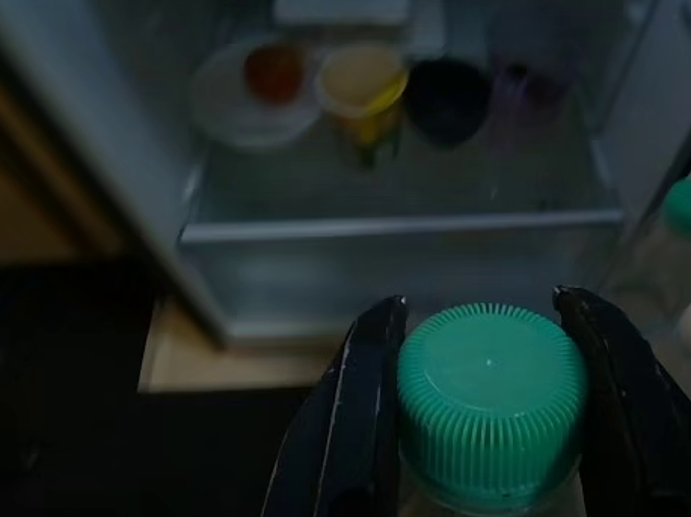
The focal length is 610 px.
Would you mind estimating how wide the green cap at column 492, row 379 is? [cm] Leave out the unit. 2.5
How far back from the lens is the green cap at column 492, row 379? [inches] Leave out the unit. 3.3
